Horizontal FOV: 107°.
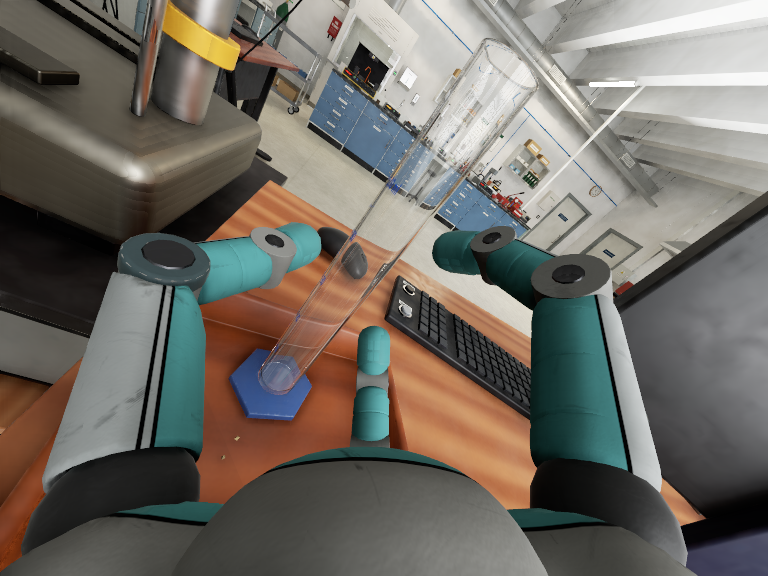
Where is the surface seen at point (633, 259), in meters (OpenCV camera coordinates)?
(6.105, -0.697, 6.912)

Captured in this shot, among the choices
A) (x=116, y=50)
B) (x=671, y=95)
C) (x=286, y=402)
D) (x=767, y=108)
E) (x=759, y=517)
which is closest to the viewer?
(x=286, y=402)

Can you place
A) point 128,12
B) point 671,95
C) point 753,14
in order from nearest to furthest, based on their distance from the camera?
1. point 128,12
2. point 753,14
3. point 671,95

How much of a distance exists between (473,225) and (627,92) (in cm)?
437.2

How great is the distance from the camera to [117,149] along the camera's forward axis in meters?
0.30

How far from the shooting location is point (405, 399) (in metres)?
0.32

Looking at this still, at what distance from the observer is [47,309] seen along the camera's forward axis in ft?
0.97

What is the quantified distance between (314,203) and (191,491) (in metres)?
2.60

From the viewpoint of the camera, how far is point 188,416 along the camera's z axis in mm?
60

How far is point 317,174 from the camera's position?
10.019 feet

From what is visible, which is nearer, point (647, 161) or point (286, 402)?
point (286, 402)

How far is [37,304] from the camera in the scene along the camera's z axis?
292 millimetres

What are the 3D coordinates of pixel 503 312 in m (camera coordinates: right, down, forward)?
(1.503, 0.308, 3.553)

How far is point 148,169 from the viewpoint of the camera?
31.4 cm

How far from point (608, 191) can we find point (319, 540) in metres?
10.17

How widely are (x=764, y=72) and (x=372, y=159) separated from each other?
15.069 ft

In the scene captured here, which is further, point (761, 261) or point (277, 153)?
point (277, 153)

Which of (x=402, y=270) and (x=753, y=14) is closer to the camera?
(x=402, y=270)

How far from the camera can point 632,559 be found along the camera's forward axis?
0.04 metres

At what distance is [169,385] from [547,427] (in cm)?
8.2

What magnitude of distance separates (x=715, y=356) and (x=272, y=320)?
16.10 inches

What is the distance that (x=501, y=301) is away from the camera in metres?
3.87

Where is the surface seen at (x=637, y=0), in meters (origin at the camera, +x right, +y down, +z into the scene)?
(3.567, -4.045, 3.974)
